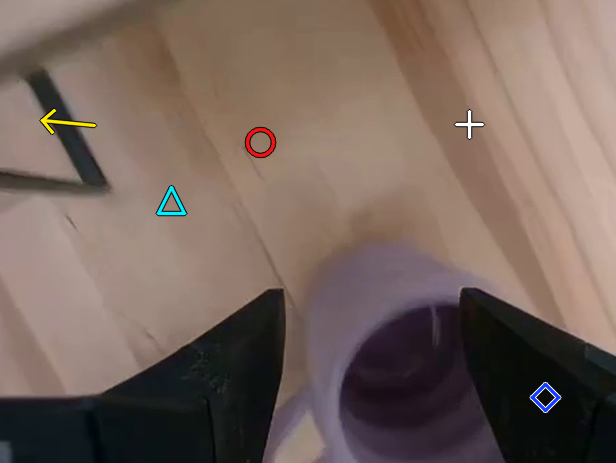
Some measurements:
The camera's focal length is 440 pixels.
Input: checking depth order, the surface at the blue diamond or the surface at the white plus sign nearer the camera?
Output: The surface at the blue diamond.
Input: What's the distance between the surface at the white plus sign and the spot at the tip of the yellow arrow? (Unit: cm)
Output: 23.1 centimetres.
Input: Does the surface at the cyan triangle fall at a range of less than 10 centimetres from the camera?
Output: No.
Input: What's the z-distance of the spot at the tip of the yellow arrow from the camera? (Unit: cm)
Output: 23.5 centimetres.
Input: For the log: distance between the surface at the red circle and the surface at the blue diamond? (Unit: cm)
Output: 19.8 centimetres.
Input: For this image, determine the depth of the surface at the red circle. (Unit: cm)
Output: 24.0 centimetres.
